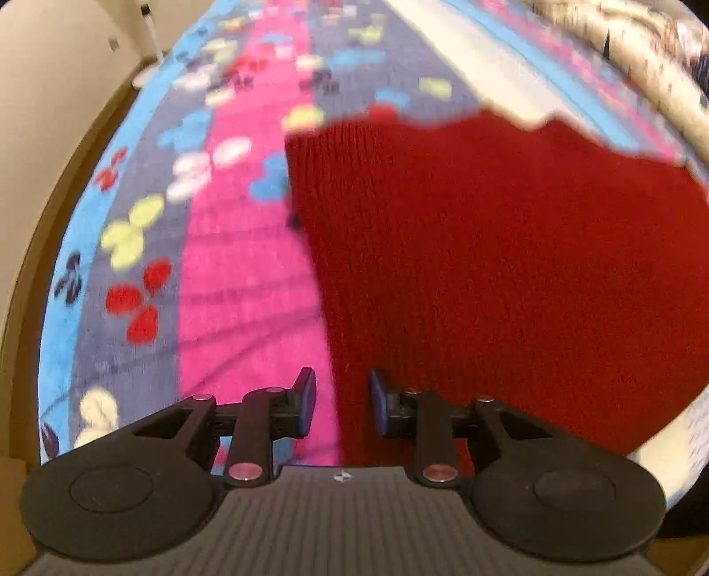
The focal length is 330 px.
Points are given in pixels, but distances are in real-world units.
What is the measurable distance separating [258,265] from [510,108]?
35.7 cm

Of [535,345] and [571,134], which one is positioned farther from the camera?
[571,134]

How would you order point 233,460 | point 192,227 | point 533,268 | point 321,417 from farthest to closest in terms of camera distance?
1. point 192,227
2. point 533,268
3. point 321,417
4. point 233,460

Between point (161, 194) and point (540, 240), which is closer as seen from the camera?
point (540, 240)

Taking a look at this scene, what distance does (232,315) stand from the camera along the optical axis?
19.6 cm

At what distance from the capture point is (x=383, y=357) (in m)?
0.174

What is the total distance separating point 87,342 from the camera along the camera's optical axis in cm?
18.5

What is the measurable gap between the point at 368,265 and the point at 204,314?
107 millimetres

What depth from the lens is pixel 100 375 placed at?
0.572ft

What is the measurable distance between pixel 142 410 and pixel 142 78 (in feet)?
6.585

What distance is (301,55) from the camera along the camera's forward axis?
384mm

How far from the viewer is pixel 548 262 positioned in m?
0.197

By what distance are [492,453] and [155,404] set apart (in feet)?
0.601

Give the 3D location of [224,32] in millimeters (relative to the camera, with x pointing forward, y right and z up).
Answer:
(472, -244, 530)

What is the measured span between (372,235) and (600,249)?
0.187m

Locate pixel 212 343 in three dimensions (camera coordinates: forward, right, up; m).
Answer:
(0.187, -0.081, -0.029)

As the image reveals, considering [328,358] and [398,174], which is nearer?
[328,358]

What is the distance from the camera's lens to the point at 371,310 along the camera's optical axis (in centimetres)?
18.8

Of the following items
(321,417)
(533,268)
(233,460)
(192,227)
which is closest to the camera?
(233,460)

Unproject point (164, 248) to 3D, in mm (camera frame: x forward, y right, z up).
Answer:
(220, -136, 35)

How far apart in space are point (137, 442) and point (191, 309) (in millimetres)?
148

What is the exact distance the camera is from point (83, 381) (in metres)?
0.171

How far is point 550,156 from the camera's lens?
24.0 cm
